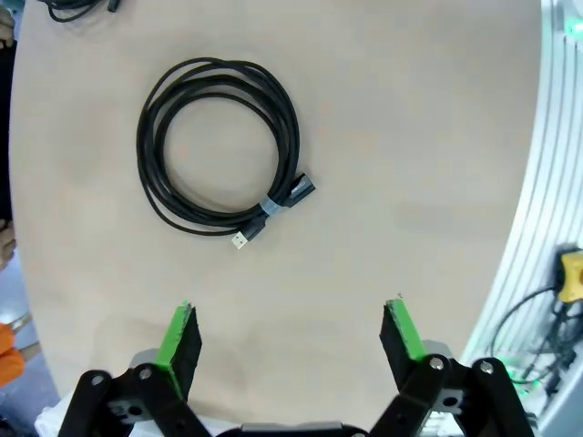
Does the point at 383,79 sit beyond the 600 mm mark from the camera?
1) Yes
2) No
2
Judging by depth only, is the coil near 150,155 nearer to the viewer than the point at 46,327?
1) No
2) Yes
2
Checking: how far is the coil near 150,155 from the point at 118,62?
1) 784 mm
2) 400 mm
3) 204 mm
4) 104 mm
4
